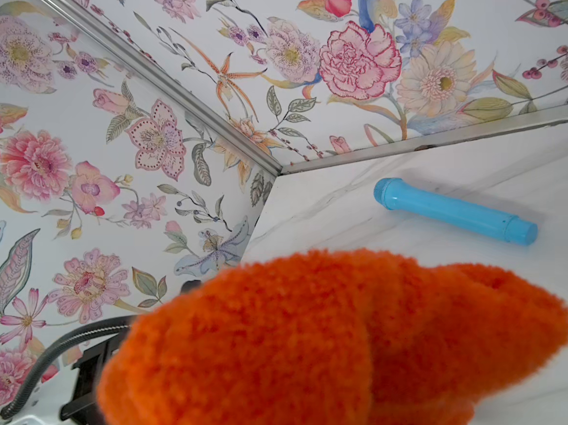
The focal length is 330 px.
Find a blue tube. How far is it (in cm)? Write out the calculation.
Location: (455, 211)
Opposite edges: (374, 187), (536, 238)
Size in pixels = sqrt((536 - 374)**2 + (238 - 187)**2) = 170 px
Physical size ~ 22.6 cm
Depth = focal length * physical size / size in pixels = 330 * 22.6 / 170 = 43.9 cm
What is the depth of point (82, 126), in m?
0.716
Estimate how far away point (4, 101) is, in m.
0.639
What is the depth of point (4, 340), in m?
0.654
